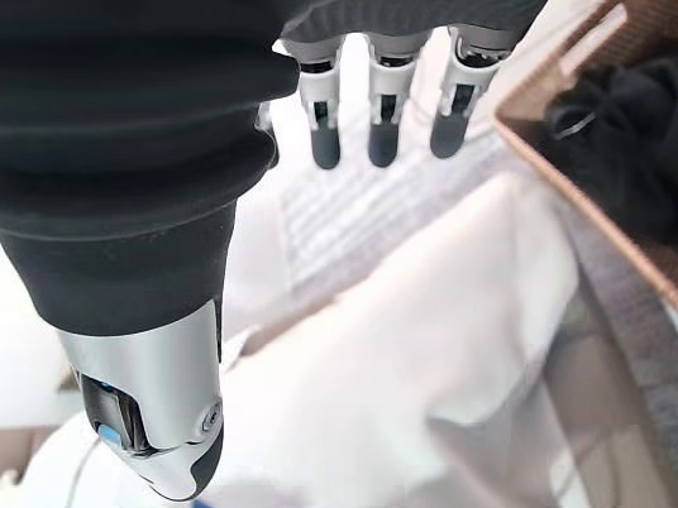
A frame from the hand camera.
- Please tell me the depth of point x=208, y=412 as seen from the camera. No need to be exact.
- about 0.07 meters
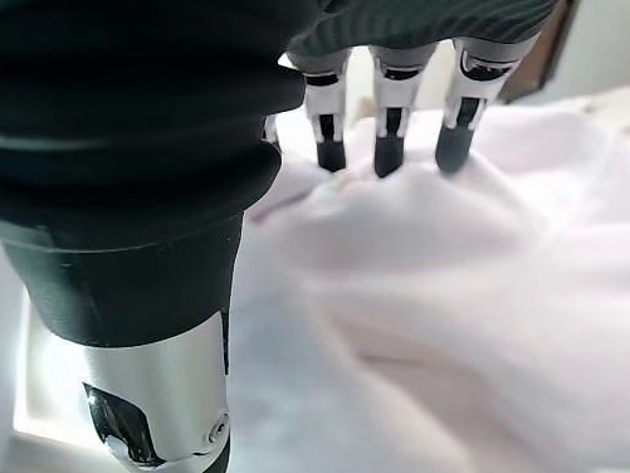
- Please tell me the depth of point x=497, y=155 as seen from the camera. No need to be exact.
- about 0.24 meters
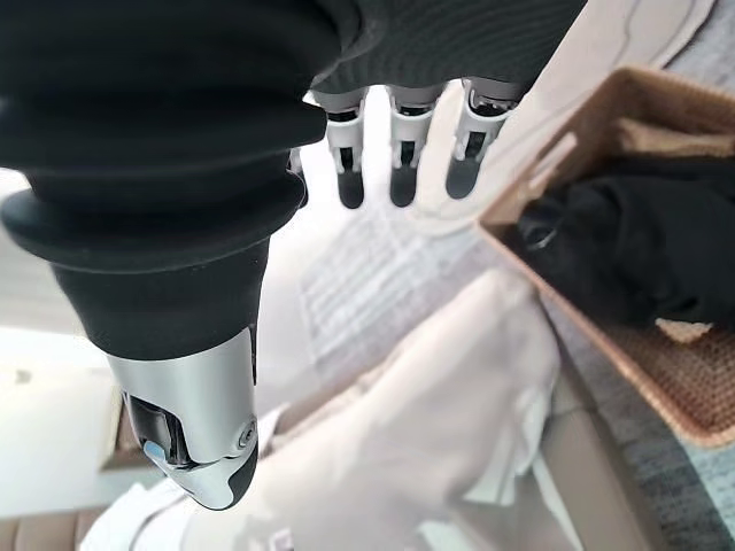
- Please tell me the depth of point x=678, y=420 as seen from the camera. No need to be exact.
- about 0.33 meters
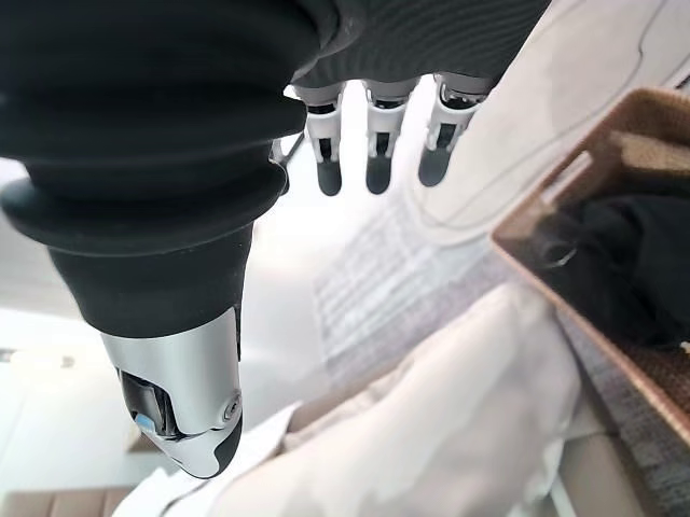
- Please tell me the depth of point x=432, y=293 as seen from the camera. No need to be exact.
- about 0.90 meters
